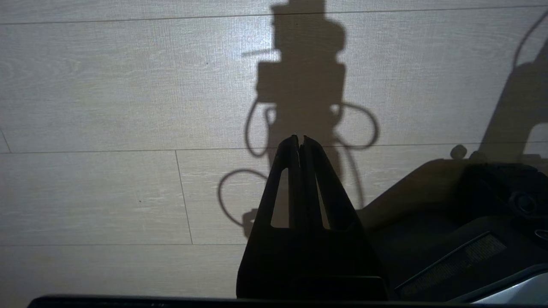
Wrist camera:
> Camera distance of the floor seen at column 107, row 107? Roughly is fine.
approximately 44 centimetres
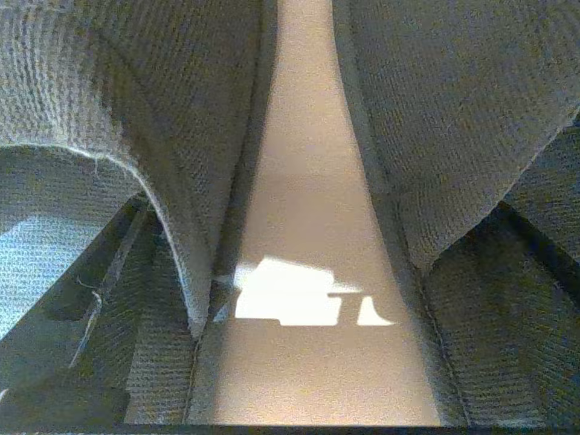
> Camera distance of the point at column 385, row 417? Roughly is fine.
approximately 12 centimetres
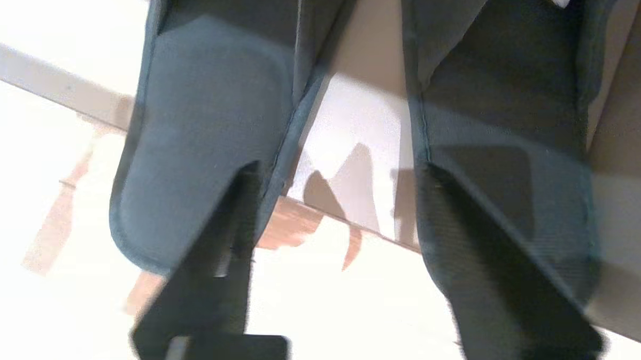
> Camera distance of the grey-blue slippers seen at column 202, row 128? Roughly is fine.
approximately 16 centimetres
